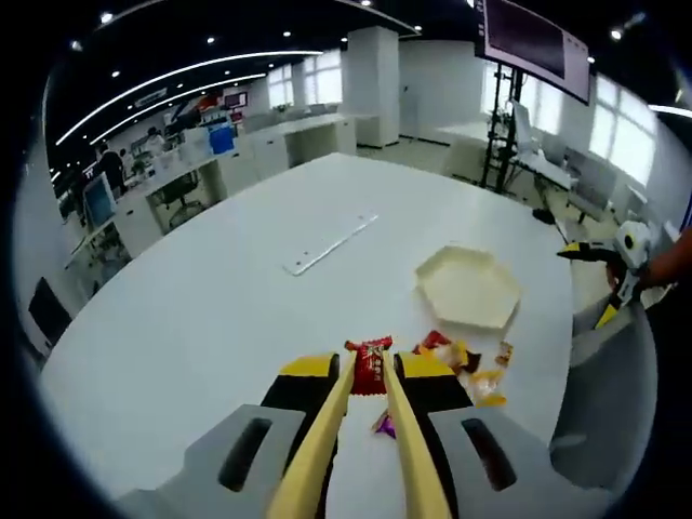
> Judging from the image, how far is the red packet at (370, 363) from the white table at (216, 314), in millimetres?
415
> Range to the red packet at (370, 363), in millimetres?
118
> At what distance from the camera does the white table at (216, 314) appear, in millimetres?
391
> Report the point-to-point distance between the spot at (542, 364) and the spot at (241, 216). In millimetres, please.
902
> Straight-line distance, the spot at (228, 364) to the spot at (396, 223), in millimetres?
524
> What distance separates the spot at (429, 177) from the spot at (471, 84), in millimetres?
4064
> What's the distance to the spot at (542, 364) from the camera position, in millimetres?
276
